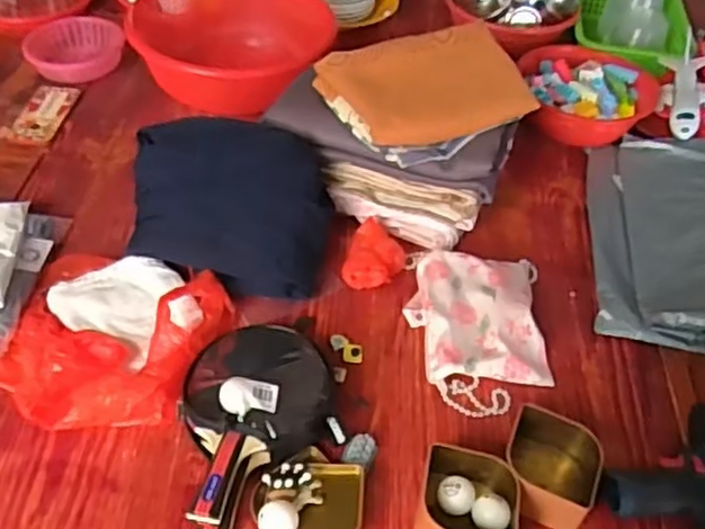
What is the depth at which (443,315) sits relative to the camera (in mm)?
956

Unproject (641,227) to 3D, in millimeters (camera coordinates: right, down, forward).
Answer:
(427, -54, 1118)

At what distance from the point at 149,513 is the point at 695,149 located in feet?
3.189

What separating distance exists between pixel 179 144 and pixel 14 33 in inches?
27.10

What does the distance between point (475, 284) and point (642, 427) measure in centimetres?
26.4

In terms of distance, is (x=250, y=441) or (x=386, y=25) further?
(x=386, y=25)

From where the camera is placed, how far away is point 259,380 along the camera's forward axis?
32.36 inches

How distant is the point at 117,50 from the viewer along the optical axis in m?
1.408

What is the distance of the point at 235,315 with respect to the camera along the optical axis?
0.948 metres

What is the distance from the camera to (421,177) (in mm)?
1039

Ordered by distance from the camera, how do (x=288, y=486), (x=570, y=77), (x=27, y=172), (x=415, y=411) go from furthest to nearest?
(x=570, y=77) > (x=27, y=172) > (x=415, y=411) > (x=288, y=486)

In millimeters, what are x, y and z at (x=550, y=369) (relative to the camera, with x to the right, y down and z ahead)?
(243, 129, 929)

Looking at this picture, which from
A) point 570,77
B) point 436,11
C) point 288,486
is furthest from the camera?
point 436,11

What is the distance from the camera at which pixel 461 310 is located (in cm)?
97.2

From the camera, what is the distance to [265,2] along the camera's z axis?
143.8cm

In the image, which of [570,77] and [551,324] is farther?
[570,77]

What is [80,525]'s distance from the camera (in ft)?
2.527

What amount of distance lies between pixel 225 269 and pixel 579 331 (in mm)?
468

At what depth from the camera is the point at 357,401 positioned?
903 mm

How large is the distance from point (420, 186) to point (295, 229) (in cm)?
18.6

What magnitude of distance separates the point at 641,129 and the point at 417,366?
2.019ft

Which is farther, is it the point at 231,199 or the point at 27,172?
the point at 27,172

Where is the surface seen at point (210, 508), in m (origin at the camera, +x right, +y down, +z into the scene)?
(-0.140, 0.239, 0.740)
